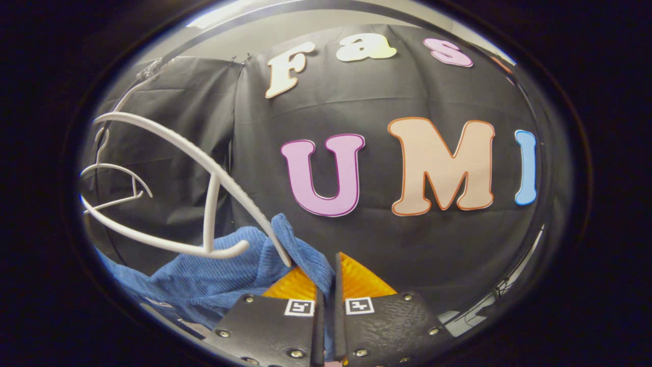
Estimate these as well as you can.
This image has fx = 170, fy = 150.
Q1. How far off is pixel (380, 294) from whoever took this picture?
1: 7.0cm 2: 13.8cm
A1. 1

Q2. what is distance of the blue garment near (223, 265) to the camera
1: 6.8cm 2: 11.6cm
A2. 2

Q3. How far away does pixel (262, 102) sit from the point where this was shot?
1: 58.4cm 2: 115.6cm 3: 29.5cm
A3. 1

